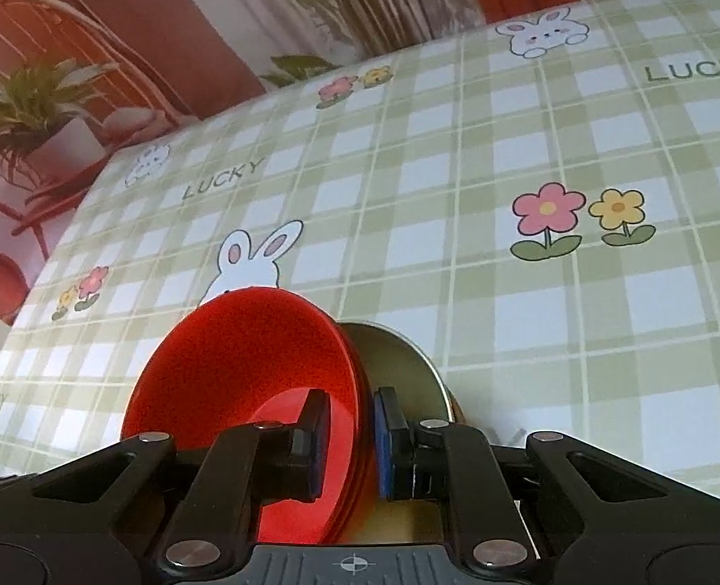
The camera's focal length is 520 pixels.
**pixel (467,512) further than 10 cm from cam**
no

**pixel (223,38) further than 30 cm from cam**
yes

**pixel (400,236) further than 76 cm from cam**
no

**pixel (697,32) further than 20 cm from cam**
yes

